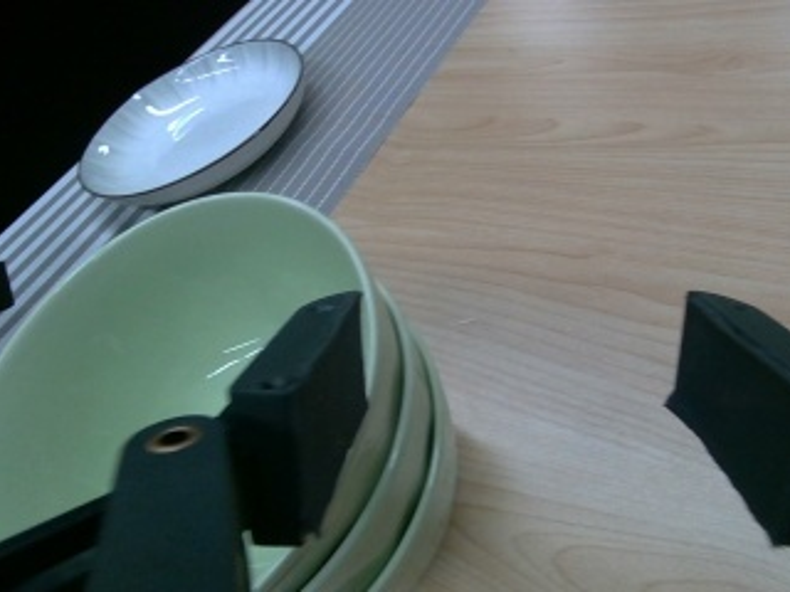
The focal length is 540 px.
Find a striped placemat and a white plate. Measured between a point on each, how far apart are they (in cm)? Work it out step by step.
Striped placemat: at (376, 43), depth ≈ 44.0 cm
White plate: at (203, 119), depth ≈ 43.3 cm
Difference across the image ≈ 15.3 cm
Depth difference = 44.0 − 43.3 = 0.7 cm
Distance = √(difference across the image² + depth difference²) = √(15.3² + 0.7²) = 15.3 cm
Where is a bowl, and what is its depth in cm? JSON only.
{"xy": [127, 351], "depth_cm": 18.1}
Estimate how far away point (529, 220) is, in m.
0.279
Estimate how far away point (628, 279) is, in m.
0.241
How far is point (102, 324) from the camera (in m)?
0.176
